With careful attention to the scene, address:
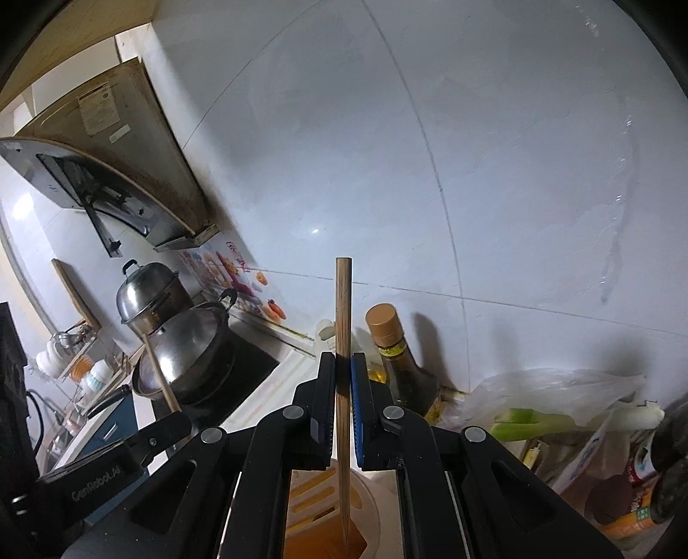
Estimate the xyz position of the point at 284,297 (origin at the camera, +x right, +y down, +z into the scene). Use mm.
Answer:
(-119, 15, 528)

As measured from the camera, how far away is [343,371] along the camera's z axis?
12.0 centimetres

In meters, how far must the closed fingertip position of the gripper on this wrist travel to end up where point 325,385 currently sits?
0.038

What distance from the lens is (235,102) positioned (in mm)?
242

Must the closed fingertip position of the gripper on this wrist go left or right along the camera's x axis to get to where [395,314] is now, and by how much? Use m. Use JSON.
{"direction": "right", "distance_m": 0.049}

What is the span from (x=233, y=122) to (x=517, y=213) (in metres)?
0.331

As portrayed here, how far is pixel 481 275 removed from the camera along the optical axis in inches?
8.25

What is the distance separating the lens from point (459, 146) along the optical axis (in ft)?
0.494

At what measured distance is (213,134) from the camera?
0.310 metres

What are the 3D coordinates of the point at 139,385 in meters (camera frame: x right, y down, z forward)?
(-0.526, 0.244, 0.498)

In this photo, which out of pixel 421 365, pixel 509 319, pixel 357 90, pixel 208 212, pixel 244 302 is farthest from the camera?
pixel 244 302

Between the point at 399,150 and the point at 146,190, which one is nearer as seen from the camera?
the point at 399,150

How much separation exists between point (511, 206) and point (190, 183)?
1.732ft

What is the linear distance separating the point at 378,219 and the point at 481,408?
26.6 centimetres

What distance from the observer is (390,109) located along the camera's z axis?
0.529 ft

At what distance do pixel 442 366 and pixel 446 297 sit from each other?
0.432 feet

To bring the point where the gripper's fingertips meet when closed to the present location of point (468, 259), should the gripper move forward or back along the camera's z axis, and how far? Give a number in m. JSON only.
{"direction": "forward", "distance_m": 0.079}

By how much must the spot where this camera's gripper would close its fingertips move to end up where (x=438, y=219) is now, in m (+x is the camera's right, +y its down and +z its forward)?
(0.077, -0.094, 0.075)

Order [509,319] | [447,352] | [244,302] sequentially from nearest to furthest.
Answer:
1. [509,319]
2. [447,352]
3. [244,302]

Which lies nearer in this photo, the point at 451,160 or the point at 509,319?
the point at 451,160

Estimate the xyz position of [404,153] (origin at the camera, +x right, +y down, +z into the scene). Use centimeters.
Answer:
(4.7, -10.5, 18.2)

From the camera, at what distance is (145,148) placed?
1.121 ft

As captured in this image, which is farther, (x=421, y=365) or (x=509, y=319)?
(x=421, y=365)

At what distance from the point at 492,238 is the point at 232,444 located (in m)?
0.208

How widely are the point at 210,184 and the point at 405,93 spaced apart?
1.314 ft

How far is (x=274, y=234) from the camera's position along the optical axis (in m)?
0.387

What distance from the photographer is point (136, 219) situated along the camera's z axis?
2.380 ft
